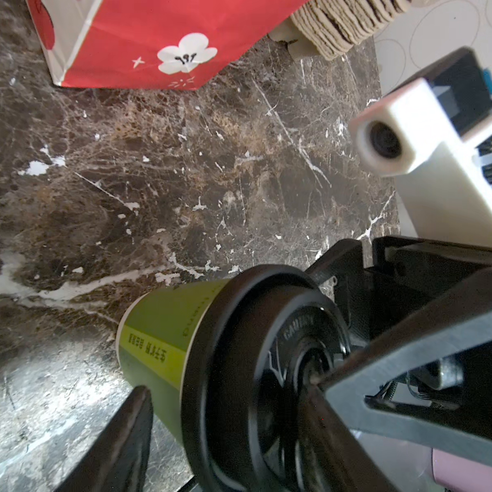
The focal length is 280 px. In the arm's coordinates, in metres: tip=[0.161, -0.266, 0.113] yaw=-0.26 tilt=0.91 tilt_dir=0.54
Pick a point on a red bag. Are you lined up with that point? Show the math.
Red bag: pixel (112, 43)
Going straight down, the gripper lands at: (222, 401)
Offset right in the image ≈ -0.027 m
Offset up in the image ≈ 0.147 m
Image right, in the arm's axes = (cos(yaw), sin(yaw)) = (cos(-0.26), sin(-0.26)) = (0.966, -0.257)
Image up, in the arm's axes = (-sin(yaw), cos(yaw)) = (0.257, 0.966)
Move = offset right · image right + offset up · image up = -0.027 · (0.966, -0.257) + 0.147 · (0.257, 0.966) = (0.012, 0.149) m
Target = tip + move = (0.161, -0.266) + (0.012, 0.149) = (0.173, -0.117) m
Distance to move = √(0.012² + 0.149²) = 0.149 m
Lined up (within 0.02 m)? 0.149 ≥ 0.02, so no
